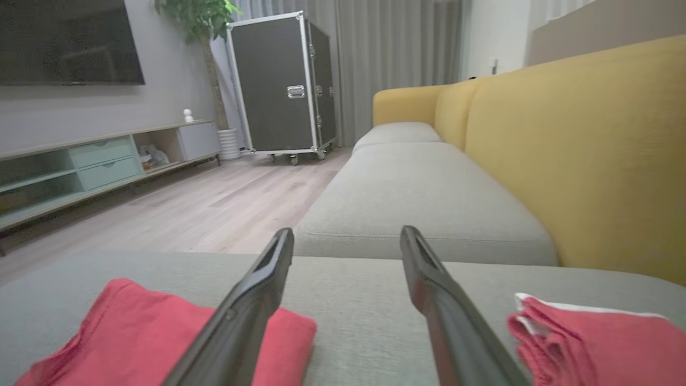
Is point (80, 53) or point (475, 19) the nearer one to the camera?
point (80, 53)

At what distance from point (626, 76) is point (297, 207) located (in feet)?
4.717

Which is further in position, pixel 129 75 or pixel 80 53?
pixel 129 75

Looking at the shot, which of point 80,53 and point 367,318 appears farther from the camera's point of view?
point 80,53

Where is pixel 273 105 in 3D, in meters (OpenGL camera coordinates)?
(-0.665, 1.030, -2.492)

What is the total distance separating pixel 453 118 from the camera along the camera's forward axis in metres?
1.615

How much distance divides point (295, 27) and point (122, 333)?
102.40 inches

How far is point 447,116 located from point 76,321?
2.037 m

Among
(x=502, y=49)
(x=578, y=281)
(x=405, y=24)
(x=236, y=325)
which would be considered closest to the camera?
(x=236, y=325)

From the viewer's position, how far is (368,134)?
80.28 inches

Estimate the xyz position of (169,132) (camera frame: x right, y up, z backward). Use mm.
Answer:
(-1581, 744, -2364)

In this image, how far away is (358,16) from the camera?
3.026 metres

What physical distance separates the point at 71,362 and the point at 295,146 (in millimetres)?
2560

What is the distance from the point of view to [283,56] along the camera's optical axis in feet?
7.556

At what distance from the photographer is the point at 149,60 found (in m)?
2.367

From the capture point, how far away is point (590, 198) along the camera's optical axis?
0.456 metres

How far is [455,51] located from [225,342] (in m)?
3.729

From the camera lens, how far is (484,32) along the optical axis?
2.093 meters

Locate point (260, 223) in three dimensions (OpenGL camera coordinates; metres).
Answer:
(-0.454, -0.053, -1.441)

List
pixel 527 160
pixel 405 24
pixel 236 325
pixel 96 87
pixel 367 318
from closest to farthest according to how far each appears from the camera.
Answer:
pixel 236 325, pixel 367 318, pixel 527 160, pixel 96 87, pixel 405 24

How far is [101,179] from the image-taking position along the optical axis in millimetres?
1741

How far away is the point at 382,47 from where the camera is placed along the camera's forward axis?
10.163ft

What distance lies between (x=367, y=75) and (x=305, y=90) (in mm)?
1218
